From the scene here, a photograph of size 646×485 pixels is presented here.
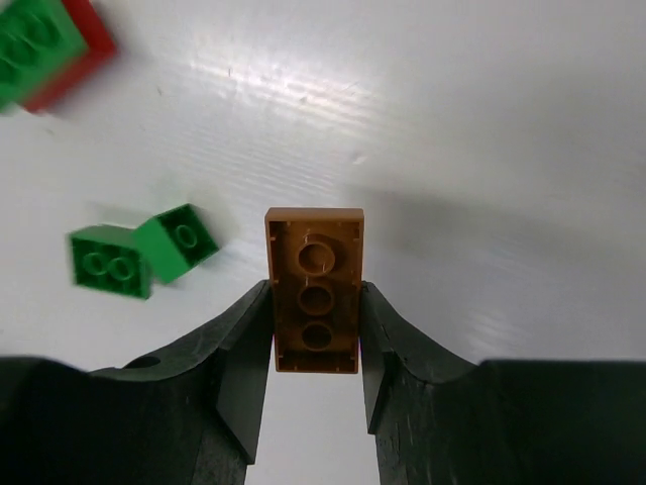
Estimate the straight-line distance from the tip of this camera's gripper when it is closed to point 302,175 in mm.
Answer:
76

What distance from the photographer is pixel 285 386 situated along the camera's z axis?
0.244 metres

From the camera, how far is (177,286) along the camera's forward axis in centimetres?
23.9

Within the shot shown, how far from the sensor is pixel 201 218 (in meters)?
0.222

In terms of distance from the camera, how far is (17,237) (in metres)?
0.254

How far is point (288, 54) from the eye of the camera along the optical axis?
0.188 m

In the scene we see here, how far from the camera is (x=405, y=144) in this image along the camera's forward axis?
0.189m

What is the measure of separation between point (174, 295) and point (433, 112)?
18.0 centimetres

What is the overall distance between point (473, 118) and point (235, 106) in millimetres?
116

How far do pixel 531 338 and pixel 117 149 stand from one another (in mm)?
246

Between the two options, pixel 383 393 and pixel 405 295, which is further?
pixel 405 295

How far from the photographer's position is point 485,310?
0.204 m

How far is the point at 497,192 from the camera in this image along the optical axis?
18.6 centimetres

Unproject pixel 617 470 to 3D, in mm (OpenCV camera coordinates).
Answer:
(21, 17, 29)

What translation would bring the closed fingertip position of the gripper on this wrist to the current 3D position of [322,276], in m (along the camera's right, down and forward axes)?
(0.003, -0.007, -0.014)

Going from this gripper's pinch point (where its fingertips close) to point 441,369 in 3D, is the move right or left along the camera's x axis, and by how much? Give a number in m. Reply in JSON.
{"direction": "right", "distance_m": 0.025}

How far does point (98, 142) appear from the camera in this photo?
0.727ft

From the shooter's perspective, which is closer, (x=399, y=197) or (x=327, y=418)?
(x=399, y=197)

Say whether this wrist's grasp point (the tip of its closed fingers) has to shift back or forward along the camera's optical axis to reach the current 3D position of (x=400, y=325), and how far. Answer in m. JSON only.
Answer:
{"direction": "back", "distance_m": 0.049}

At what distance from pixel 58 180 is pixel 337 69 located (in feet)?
0.589

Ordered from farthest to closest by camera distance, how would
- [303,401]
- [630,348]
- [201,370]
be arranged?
[303,401] → [630,348] → [201,370]

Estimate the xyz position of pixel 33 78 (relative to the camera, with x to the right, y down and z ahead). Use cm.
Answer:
(-14.4, -7.8, 18.9)

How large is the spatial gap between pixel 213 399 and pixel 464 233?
0.153 m

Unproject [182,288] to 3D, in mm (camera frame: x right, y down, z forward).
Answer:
(-90, 29, 238)

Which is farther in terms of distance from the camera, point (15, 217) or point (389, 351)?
point (15, 217)

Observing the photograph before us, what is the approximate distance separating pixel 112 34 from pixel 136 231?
0.103 meters

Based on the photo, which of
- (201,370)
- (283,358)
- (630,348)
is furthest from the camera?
(630,348)
